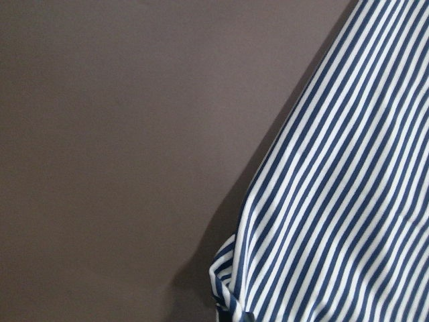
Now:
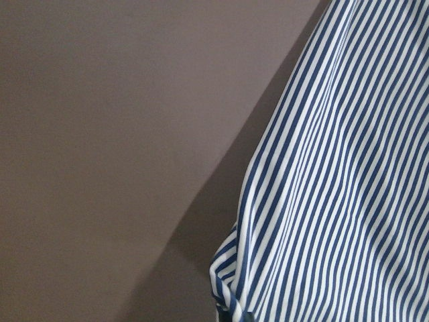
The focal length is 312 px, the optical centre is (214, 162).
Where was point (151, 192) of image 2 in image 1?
[167, 205]
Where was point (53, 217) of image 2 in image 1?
[54, 234]
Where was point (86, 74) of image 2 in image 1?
[93, 70]
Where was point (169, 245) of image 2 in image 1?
[188, 269]
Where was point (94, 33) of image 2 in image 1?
[103, 24]
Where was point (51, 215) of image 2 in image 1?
[52, 231]
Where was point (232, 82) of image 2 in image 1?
[261, 76]
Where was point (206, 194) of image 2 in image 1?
[232, 207]
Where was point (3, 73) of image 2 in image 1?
[1, 70]
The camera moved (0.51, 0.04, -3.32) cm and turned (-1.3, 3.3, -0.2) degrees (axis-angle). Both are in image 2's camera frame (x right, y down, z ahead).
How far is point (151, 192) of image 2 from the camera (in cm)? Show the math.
In image 1: (167, 205)
Lens distortion: small
With the camera's turn undone = (167, 205) rotated by (1.3, -3.3, 0.2) degrees = (148, 198)
Parallax in y = 198 - 192 = 6 px, too small to triangulate
Depth by eye: about 21.5 cm
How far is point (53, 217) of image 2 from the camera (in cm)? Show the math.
In image 1: (54, 234)
Lens distortion: small
With the camera's turn undone = (54, 234) rotated by (1.3, -3.3, 0.2) degrees = (31, 228)
Parallax in x = 31 - 53 = -22 px
Pixels from centre = 31 - 214 = -183 px
Depth = (focal length * move right - pixels from centre * move ahead) / parallax = (312 * 0.51 - (-183) * (-3.32)) / (-22) = (159.12 - 607.56) / (-22) = -448.44 / (-22) = 20.4 cm
